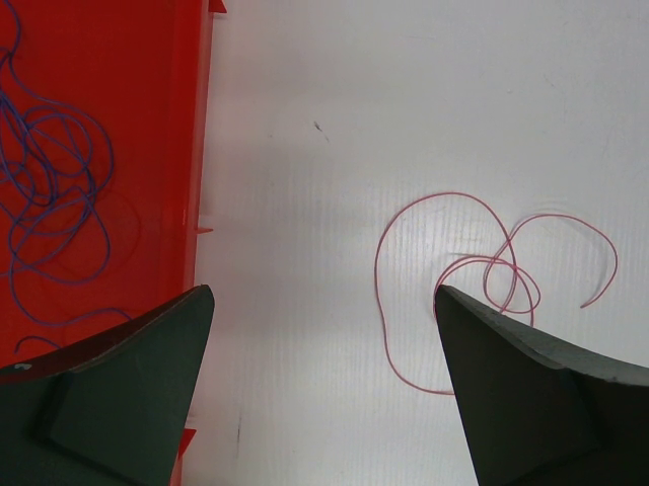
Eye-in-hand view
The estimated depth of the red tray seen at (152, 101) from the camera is 272 mm.
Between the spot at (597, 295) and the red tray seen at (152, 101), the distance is 343 mm.
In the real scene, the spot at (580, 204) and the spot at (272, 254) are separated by 221 mm, point to point.
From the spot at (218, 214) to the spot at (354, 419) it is 180 mm.
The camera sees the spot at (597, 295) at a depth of 283 mm.
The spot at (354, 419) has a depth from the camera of 293 mm.
